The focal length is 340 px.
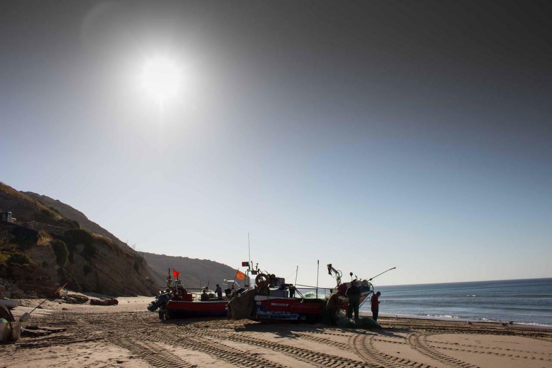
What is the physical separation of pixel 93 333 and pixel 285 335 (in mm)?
6869

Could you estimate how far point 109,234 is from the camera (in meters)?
66.5

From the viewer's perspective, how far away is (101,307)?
80.8 ft

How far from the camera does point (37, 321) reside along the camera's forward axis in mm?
14867

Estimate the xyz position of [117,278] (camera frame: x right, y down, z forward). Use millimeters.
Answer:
(-17650, 10489, 38031)

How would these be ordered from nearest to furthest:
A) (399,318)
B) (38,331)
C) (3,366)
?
(3,366) → (38,331) → (399,318)

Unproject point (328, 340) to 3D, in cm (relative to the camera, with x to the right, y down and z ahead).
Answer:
(163, 483, 1059)

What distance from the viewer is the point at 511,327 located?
751 inches

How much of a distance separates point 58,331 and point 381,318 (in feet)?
64.0

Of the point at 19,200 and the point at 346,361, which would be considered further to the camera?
the point at 19,200

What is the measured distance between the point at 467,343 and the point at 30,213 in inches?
1699

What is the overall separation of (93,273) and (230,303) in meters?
26.6

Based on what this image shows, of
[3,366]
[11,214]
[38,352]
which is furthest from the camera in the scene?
[11,214]

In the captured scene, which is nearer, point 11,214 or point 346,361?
point 346,361

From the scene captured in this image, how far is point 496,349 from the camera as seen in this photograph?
988 cm

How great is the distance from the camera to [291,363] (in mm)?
7484

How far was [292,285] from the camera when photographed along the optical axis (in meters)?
17.1

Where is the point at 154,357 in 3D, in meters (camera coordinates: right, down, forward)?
(-2.96, 4.21, 8.32)

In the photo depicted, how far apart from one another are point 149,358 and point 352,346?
5.34 metres

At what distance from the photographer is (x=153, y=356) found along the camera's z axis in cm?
843

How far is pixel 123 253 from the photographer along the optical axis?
42500 mm

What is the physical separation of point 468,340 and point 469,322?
11.4m

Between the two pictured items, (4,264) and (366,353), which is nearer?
(366,353)
